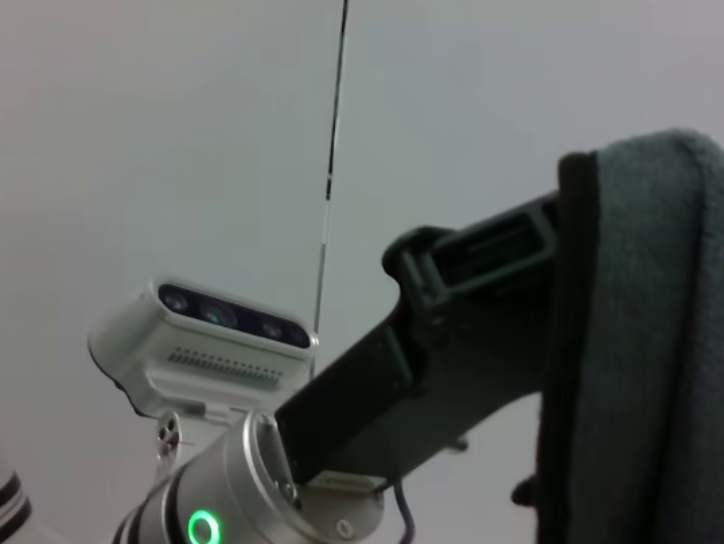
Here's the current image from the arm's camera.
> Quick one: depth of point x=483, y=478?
About 72.0 cm.
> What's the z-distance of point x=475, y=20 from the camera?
About 67.7 cm.
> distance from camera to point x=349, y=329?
About 68.8 cm.
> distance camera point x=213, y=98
About 66.4 cm.
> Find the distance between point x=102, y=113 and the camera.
About 65.7 cm.
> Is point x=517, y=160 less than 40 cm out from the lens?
Nope.
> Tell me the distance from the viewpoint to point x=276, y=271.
About 67.7 cm.
